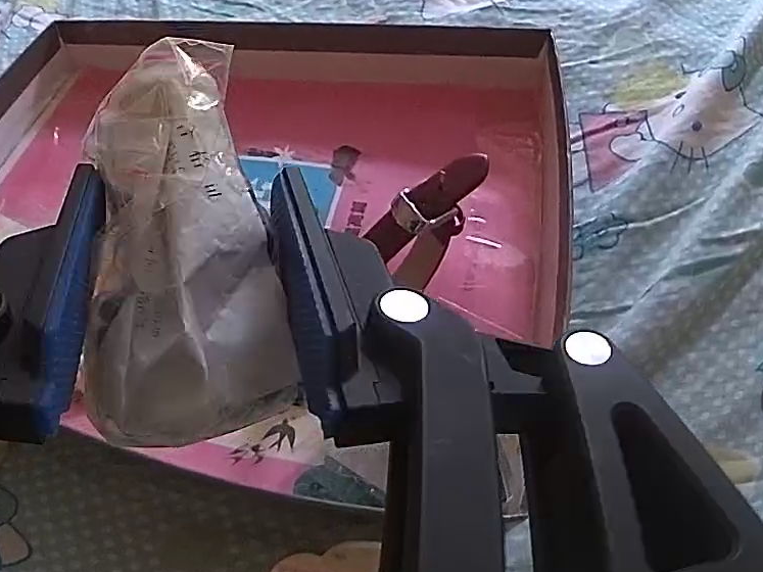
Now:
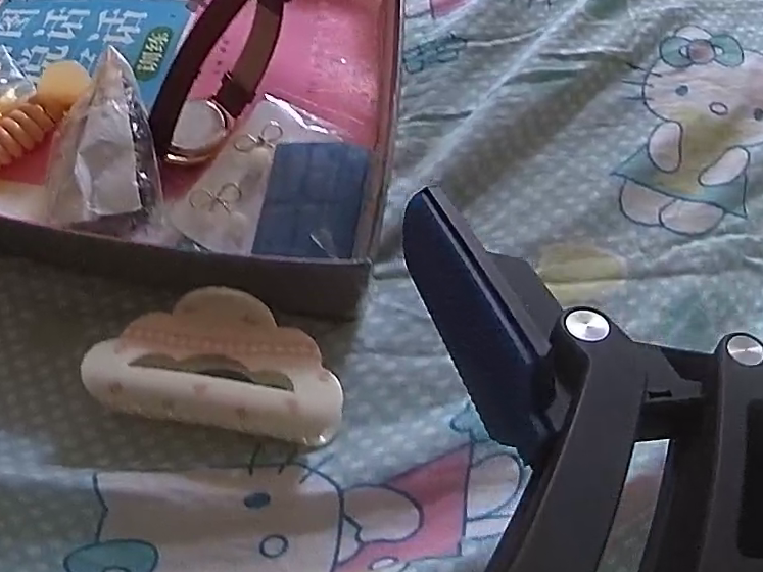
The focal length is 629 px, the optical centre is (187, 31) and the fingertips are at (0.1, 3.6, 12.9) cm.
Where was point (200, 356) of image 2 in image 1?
out of view
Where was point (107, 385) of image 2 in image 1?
out of view
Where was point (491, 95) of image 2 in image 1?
[651, 290]
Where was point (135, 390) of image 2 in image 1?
out of view
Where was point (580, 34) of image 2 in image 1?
[740, 209]
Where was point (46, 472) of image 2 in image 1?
out of view
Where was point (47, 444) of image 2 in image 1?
out of view
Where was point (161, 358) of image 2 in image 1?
out of view
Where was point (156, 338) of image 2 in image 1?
out of view
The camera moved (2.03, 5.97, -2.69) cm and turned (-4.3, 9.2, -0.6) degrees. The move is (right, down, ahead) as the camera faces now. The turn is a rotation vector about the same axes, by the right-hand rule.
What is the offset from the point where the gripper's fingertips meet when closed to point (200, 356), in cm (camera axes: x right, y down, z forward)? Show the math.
In image 1: out of view, so can't triangulate
Estimated depth ≈ 16.5 cm
Right of the camera ≈ 0.4 cm
Down from the camera ≈ 9.4 cm
From the fingertips = (right, down, depth) - fingertips = (0.4, 9.4, 16.5) - (0.1, 3.6, 12.9) = (0.3, 5.8, 3.6) cm
Between the fingers? no
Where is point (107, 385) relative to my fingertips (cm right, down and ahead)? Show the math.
In image 1: out of view, so can't triangulate
Estimated depth ≈ 15.9 cm
Right of the camera ≈ -2.3 cm
Down from the camera ≈ 10.2 cm
From the fingertips = (right, down, depth) - fingertips = (-2.3, 10.2, 15.9) - (0.1, 3.6, 12.9) = (-2.4, 6.6, 3.0) cm
Between the fingers? no
